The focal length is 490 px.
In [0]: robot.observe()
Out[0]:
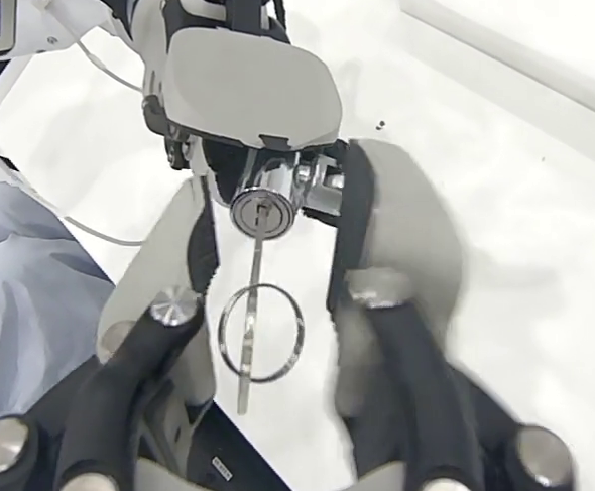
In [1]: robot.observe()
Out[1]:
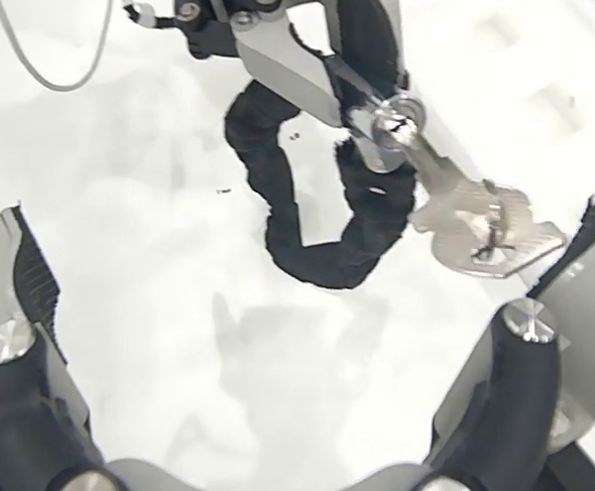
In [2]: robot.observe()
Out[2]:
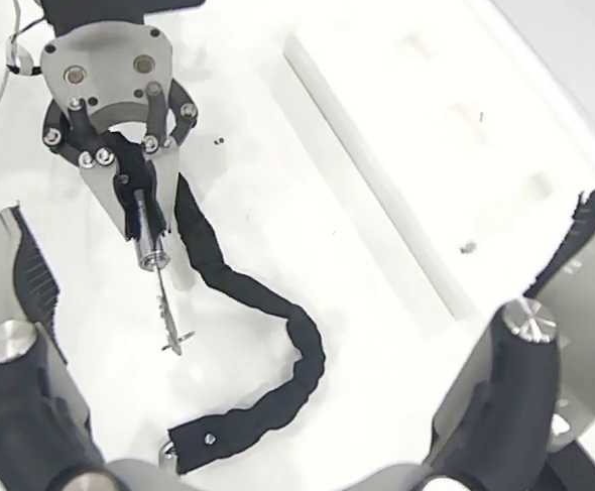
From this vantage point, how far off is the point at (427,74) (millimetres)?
Around 446 millimeters.
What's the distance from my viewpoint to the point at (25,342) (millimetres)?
Around 84 millimeters.
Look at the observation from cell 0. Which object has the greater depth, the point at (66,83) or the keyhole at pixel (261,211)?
The point at (66,83).
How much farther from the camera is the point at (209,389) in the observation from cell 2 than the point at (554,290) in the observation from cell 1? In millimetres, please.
312 millimeters.
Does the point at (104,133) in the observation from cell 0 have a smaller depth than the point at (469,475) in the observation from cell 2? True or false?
False.
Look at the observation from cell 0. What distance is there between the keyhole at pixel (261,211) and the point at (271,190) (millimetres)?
Around 8 millimeters.
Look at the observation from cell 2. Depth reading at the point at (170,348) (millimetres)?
Around 399 millimeters.
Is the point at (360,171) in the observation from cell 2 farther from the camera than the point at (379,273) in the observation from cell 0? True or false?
True.
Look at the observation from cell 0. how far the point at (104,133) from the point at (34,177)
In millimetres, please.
Around 114 millimeters.
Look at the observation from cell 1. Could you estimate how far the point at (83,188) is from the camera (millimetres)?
Around 417 millimeters.
